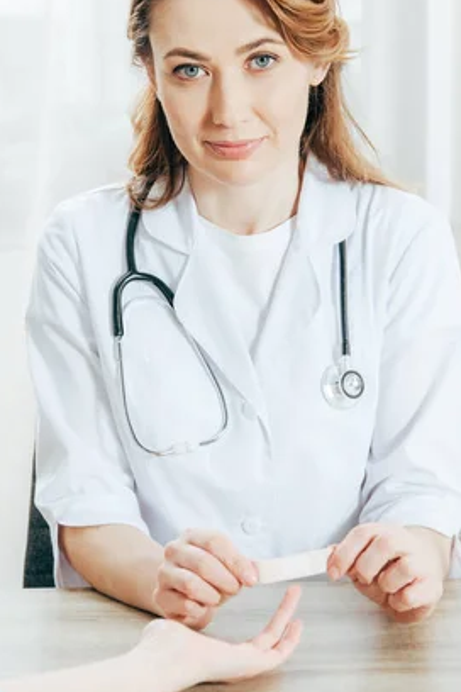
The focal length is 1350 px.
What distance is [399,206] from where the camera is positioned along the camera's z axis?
1.81m

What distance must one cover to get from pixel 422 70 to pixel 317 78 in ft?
3.74

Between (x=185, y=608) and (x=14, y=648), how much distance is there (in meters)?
0.17

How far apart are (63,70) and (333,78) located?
1.03 m

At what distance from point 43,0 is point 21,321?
2.12 feet

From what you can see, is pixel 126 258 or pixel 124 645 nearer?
pixel 124 645

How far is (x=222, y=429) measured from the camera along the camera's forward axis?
5.49ft

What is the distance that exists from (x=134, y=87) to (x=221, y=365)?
3.96 feet

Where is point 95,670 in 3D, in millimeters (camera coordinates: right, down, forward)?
(-107, 258, 1080)

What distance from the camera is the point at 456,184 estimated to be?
2875mm

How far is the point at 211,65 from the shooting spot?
162cm

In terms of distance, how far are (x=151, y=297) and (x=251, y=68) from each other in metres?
0.32

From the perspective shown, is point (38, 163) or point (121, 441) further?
point (38, 163)

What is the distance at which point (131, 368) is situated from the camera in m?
1.68

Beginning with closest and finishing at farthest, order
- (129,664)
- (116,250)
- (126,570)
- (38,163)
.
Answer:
(129,664), (126,570), (116,250), (38,163)

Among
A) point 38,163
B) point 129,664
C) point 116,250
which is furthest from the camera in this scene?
point 38,163

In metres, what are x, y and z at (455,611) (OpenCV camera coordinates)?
(0.23, 0.27, 1.40)

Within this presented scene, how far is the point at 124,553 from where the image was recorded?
5.00 ft

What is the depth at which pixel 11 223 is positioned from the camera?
2727 millimetres

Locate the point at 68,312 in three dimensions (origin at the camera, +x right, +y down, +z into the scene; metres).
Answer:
(-0.21, -0.04, 1.73)

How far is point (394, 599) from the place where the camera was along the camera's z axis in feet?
4.39

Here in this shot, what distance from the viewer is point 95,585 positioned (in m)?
1.52
